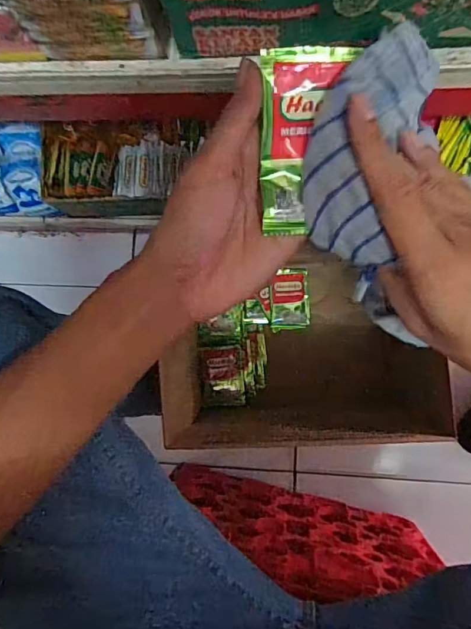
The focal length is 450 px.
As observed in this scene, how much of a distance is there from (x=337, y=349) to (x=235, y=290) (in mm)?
526

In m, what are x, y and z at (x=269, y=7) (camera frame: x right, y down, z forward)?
(0.020, -0.179, 0.255)

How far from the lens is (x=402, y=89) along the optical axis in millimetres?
242

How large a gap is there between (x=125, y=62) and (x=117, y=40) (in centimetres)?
1.6

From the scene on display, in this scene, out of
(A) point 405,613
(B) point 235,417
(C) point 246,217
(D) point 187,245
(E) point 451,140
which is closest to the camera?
(D) point 187,245

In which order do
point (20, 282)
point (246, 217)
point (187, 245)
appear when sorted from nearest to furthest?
point (187, 245) → point (246, 217) → point (20, 282)

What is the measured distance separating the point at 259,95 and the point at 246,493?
0.612 meters

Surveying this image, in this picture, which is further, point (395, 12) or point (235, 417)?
point (235, 417)

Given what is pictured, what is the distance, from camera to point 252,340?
779mm

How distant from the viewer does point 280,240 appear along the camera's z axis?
10.35 inches

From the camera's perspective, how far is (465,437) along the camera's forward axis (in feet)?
2.276

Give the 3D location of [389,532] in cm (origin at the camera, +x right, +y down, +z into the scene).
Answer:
(22.4, 31.4, 67.1)

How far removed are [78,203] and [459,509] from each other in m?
0.786

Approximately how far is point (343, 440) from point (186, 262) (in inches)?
13.61

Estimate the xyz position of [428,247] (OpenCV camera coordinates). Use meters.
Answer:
(0.096, -0.033, 0.222)

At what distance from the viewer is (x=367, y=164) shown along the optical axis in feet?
0.751

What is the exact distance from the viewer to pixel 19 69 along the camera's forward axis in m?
0.320

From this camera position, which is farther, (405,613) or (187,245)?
(405,613)

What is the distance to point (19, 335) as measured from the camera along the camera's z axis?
34.3 cm

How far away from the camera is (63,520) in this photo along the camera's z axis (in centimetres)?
32.3

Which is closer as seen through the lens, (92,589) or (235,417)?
(92,589)

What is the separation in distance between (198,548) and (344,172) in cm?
32.8

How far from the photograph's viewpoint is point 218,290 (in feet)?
0.860
